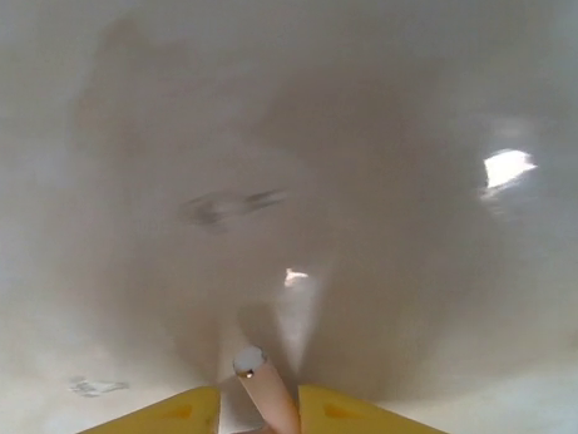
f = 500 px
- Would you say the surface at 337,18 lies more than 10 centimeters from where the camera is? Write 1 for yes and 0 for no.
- 0
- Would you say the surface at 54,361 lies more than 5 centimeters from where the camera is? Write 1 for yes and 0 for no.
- 1
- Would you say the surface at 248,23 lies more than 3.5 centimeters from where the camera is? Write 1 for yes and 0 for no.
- 1
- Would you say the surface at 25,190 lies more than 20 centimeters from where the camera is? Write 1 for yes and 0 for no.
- 0
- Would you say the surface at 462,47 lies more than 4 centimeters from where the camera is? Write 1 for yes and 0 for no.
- 1
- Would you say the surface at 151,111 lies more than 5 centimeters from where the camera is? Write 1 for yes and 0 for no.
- 1
